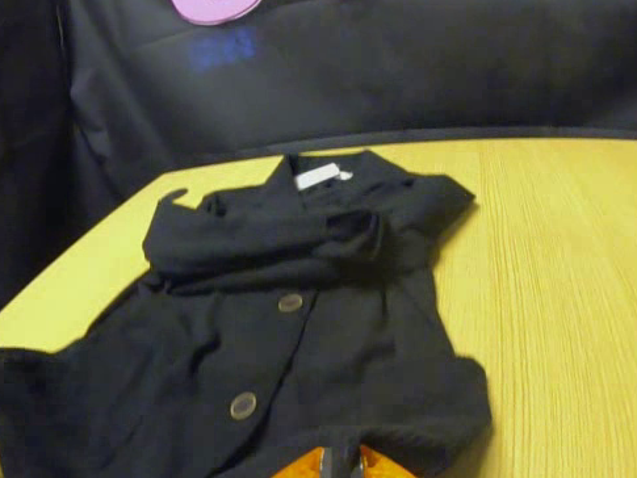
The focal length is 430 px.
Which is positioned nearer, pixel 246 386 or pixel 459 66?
pixel 246 386

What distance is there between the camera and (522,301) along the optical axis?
1.077ft

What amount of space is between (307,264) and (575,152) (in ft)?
1.620

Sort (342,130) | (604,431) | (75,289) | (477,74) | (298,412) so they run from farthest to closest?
(342,130) > (477,74) > (75,289) > (298,412) > (604,431)

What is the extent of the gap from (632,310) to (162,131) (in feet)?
3.536

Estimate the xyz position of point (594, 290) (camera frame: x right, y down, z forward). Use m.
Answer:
(0.236, 0.040, 0.316)

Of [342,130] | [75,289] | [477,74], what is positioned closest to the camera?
[75,289]

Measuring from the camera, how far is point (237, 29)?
0.855 metres

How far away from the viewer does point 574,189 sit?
483 millimetres

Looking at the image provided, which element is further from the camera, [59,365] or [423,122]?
[423,122]

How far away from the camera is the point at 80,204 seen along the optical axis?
1.064 meters

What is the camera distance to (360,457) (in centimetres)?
12.5

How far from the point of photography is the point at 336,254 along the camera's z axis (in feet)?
1.213

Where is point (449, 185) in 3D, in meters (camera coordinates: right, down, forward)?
(0.148, -0.073, 0.477)

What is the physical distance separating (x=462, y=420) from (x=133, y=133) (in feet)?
3.691

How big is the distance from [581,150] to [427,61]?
14.66 inches

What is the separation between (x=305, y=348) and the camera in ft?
1.076

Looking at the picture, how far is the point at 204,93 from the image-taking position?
0.965m

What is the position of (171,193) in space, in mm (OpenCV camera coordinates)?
(-280, -107, 800)

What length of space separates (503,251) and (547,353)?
0.151 m

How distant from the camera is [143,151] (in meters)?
1.094

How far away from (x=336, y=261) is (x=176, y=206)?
0.956 feet

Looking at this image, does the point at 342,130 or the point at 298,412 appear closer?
the point at 298,412
